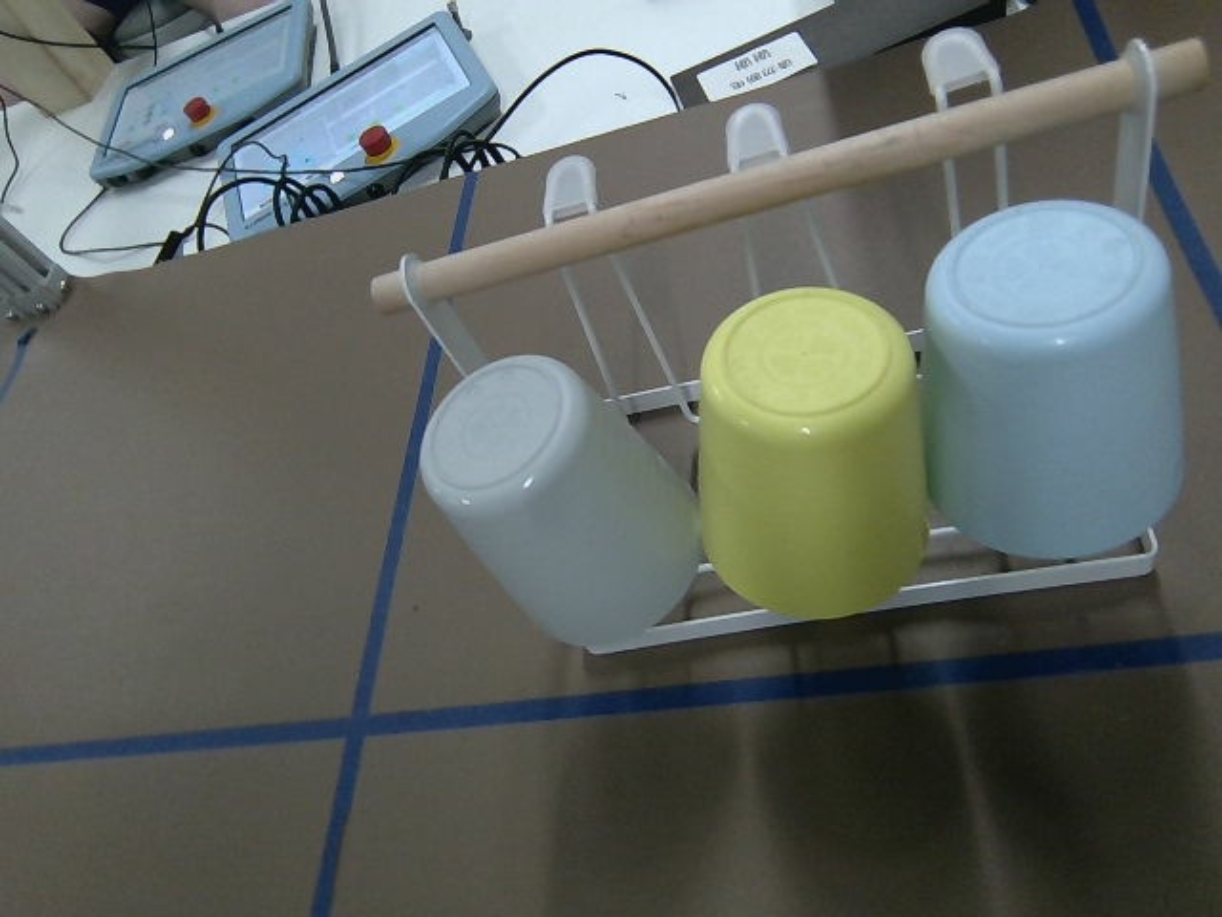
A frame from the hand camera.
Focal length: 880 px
Q: Could you tell me whether the yellow cup @ (812, 457) would fit into a gap 2.8 centimeters wide?
A: No
Q: Find the true width of the white cup @ (579, 516).
A: 6.2 centimeters
Q: how long is the yellow cup @ (812, 457) actually, not in the image
A: 10.3 centimeters
Q: How far off is the white cup @ (579, 516) from whoever took this picture?
A: 25.6 centimeters
Q: What's the depth of the pale blue cup @ (1051, 362) in this frame?
A: 22.0 centimeters
